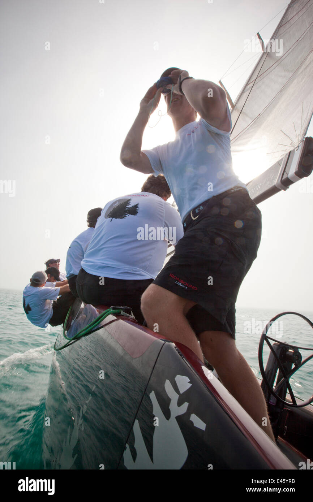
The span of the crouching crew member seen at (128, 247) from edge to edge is 43 cm.
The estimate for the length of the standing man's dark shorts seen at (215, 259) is 57 cm.
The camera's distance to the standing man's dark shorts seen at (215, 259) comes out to 104 cm.
